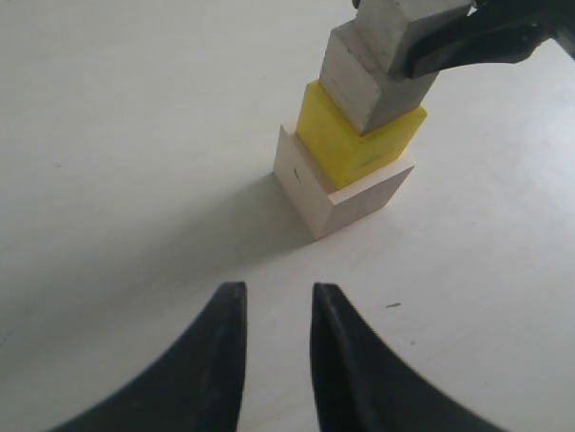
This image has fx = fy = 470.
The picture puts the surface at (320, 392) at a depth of 0.117 metres.
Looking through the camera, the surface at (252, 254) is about 0.408 metres away.
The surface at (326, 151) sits 0.334 metres from the camera.
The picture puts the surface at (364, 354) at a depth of 0.085 metres.
